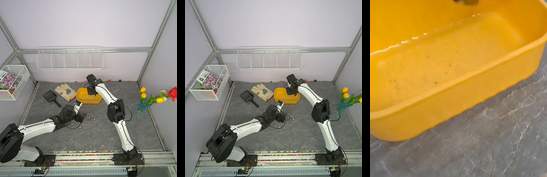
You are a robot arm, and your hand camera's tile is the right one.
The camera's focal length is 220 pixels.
Operator: which of the point at [387, 171] and the point at [538, 30] does the camera see from farther away
Robot: The point at [538, 30]
Operator: Is distance camera to the point at [539, 103] smaller than 610 mm? Write 1 for yes and 0 for no.
Robot: 1
Operator: Who is nearer to the camera, the point at [377, 72] or the point at [539, 50]?
Robot: The point at [539, 50]
Operator: Checking: how far is the point at [420, 70] from my camera right now?
Robot: 312 mm
